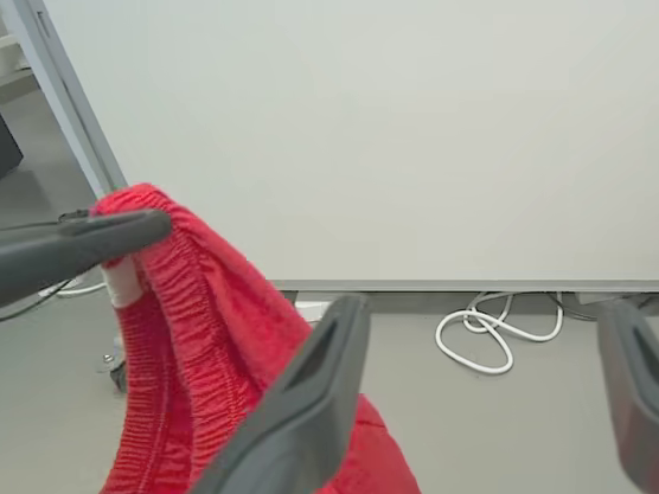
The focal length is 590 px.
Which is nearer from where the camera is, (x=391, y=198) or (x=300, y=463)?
(x=300, y=463)

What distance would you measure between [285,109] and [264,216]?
17.7 centimetres

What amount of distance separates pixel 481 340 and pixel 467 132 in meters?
0.309

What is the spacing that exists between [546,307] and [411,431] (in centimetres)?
29.6

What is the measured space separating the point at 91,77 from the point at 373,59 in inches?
15.96

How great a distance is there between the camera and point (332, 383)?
87mm

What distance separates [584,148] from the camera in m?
0.662

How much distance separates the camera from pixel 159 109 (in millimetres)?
881

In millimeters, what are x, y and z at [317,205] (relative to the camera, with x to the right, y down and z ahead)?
(-16, -59, 867)

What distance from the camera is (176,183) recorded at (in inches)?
37.21

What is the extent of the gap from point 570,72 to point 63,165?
1.909 metres

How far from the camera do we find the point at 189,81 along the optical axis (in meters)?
0.838

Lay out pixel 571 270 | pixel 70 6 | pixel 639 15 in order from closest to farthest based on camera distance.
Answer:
pixel 639 15, pixel 571 270, pixel 70 6

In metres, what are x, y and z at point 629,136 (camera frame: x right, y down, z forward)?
(0.348, -0.135, 0.632)

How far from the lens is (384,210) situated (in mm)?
826

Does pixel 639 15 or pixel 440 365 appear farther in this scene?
pixel 440 365

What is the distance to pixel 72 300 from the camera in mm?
1259

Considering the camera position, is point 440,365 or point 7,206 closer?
point 440,365

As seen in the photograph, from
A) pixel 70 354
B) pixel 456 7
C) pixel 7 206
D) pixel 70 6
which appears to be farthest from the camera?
pixel 7 206

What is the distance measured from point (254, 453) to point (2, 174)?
2.403 m

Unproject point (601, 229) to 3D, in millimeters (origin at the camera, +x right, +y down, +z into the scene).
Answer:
(350, -27, 708)

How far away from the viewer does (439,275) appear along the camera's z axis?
33.56 inches

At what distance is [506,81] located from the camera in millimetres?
661
